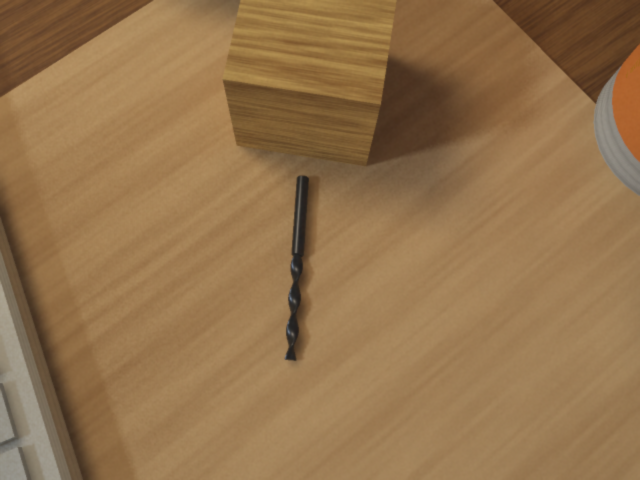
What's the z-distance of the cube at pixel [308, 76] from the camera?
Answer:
Approx. 7.6 in.
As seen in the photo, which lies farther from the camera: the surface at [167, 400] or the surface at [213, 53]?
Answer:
The surface at [213, 53].
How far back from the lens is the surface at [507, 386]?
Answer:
Approx. 8.4 in.
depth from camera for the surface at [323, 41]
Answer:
Approx. 7.7 in.
